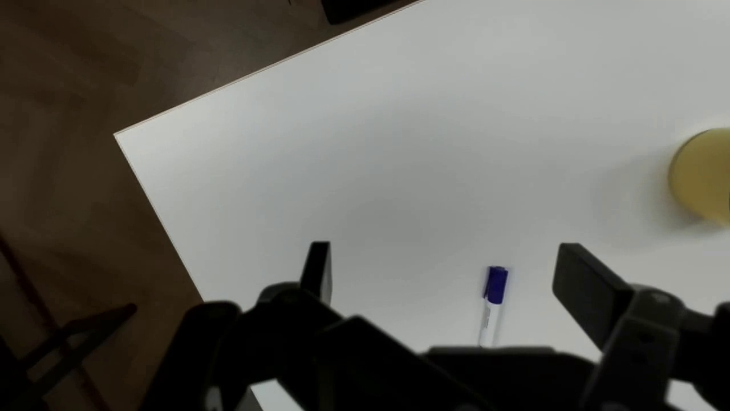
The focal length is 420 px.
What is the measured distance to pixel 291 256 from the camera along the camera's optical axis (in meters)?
0.462

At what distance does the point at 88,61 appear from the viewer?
1.147 metres

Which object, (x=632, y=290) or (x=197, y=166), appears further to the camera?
(x=197, y=166)

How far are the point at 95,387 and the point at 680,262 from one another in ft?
5.657

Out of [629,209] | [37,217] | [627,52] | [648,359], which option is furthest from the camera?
[37,217]

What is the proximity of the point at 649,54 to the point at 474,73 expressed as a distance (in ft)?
0.528

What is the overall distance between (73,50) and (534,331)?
1321 millimetres

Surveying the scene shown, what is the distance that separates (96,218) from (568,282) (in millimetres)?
1439

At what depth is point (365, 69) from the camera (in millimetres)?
402

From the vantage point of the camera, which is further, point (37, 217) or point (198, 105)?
point (37, 217)

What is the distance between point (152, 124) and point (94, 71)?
0.947 m

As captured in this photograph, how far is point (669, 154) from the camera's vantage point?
41.3cm

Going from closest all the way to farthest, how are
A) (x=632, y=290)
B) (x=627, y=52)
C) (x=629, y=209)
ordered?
(x=632, y=290)
(x=627, y=52)
(x=629, y=209)

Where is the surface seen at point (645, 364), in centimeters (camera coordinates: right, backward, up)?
(5.6, -8.4, -3.1)

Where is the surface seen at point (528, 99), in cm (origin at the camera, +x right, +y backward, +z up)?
(15.5, -40.4, 10.4)

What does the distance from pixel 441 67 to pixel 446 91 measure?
0.077 feet

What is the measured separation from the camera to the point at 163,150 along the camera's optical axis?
434 millimetres

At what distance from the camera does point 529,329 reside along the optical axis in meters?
0.475

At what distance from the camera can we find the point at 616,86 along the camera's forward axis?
397 mm

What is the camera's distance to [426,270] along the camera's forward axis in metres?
0.460

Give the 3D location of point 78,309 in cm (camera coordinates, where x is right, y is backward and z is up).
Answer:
(-94.4, -136.9, -33.4)

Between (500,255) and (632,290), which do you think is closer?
(632,290)

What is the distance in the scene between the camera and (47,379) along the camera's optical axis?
1073 mm
